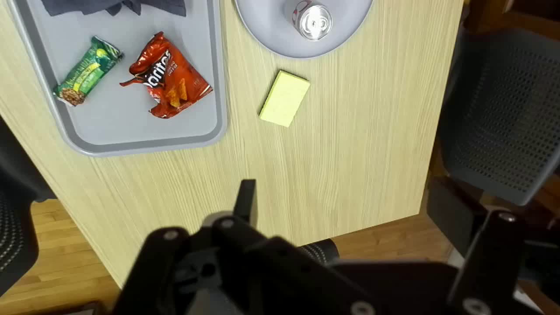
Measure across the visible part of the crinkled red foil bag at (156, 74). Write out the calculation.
True span ≈ 11.8 cm
Edge pixels: (139, 56), (186, 108)
Span in pixels = √((186 - 139)² + (108 - 56)²) = 70 px
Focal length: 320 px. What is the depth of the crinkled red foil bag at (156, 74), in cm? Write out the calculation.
Distance from the camera = focal length × true span / span in pixels = 320 × 11.8 / 70 = 53.9 cm
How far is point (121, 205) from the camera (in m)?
0.73
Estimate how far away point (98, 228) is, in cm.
74.7
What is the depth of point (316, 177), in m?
0.83
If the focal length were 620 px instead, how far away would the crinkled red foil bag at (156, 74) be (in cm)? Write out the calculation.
Distance from the camera = focal length × true span / span in pixels = 620 × 11.8 / 70 = 104.5 cm
